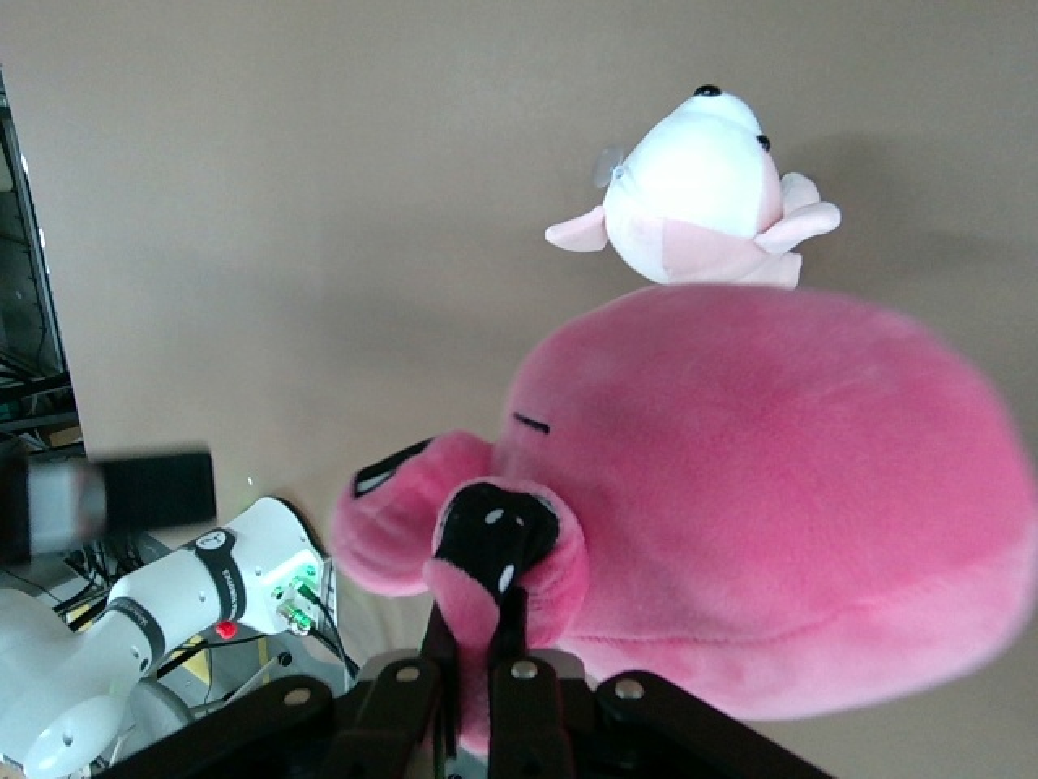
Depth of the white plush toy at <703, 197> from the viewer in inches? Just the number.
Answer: 13.5
